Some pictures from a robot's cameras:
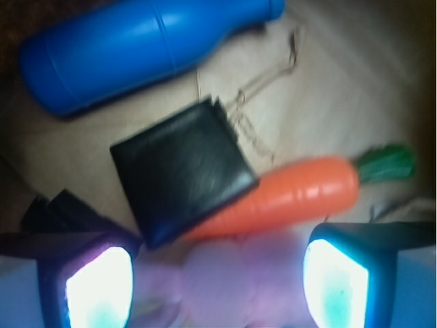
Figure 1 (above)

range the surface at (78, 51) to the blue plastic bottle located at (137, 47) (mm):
23
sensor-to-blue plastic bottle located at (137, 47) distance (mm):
87
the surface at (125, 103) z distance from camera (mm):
107
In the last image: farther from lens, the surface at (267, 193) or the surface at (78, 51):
surface at (267, 193)
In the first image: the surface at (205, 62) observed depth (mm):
111
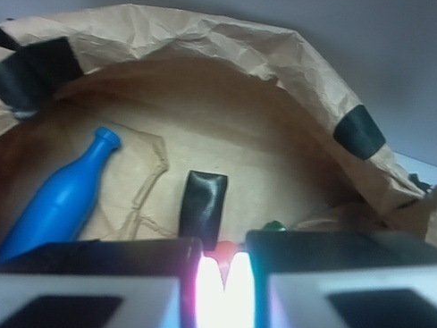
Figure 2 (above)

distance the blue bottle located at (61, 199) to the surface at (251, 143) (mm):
130
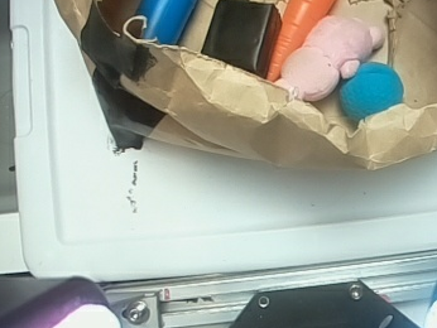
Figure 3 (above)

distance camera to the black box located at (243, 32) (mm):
269
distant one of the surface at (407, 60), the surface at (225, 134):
surface at (407, 60)
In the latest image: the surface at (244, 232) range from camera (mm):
286
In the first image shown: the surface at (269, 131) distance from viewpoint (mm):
116
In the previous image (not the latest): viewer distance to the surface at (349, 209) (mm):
203
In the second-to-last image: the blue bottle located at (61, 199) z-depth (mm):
174
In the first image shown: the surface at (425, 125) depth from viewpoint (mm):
127
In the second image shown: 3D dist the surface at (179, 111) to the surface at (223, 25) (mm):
83
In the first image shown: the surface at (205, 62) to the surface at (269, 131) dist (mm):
47
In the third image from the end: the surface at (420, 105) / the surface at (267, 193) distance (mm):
115
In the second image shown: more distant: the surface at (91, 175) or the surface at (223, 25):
surface at (91, 175)
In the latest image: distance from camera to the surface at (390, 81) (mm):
257
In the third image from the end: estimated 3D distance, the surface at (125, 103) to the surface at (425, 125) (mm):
177
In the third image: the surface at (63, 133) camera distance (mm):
307
